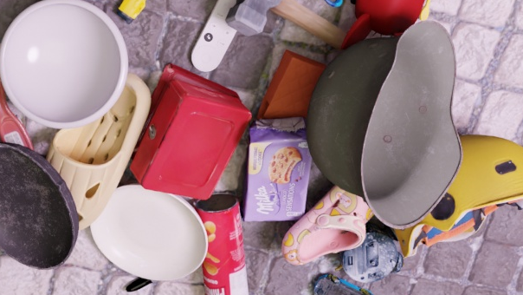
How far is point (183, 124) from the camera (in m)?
1.07
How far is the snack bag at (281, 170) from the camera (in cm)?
116.1
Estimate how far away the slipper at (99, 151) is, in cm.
112.5
